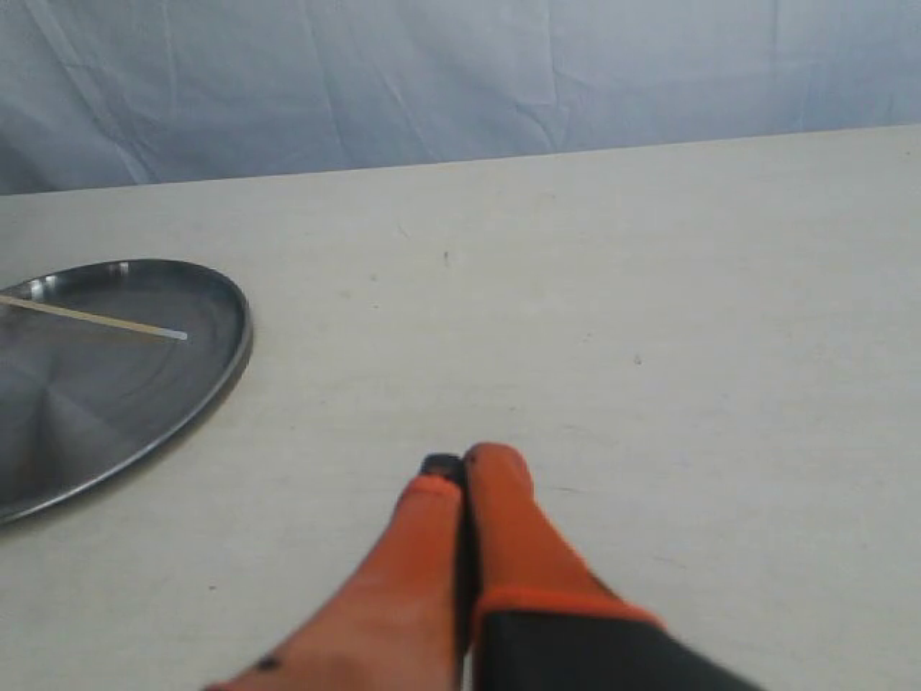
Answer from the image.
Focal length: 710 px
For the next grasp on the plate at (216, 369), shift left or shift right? left
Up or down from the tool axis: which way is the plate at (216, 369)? down
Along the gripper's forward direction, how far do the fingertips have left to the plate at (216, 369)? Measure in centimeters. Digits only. 29.8
